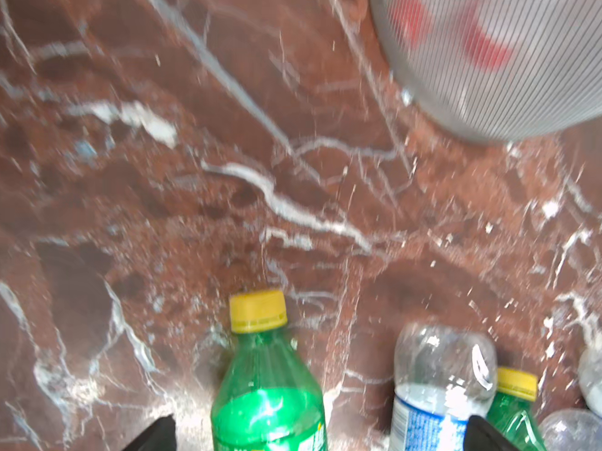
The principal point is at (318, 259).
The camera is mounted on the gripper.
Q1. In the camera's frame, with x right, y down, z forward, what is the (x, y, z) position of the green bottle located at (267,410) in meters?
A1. (-0.024, 0.067, 0.146)

